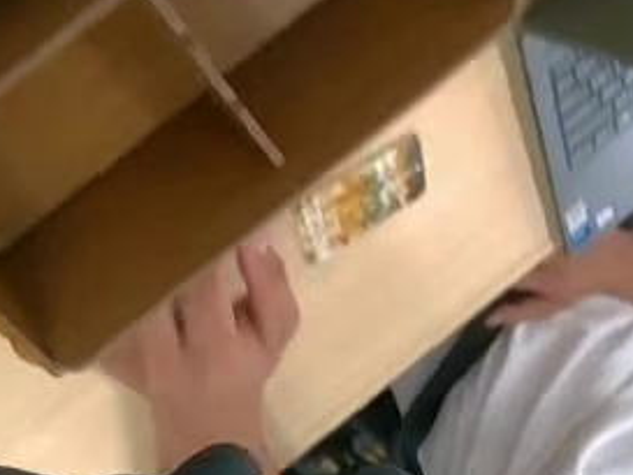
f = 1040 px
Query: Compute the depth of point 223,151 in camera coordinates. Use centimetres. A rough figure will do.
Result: 47
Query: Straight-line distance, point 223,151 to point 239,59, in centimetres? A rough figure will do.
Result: 5
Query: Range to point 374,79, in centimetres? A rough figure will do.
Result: 46
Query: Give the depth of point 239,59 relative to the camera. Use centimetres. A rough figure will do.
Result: 50
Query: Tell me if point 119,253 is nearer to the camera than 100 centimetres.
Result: yes
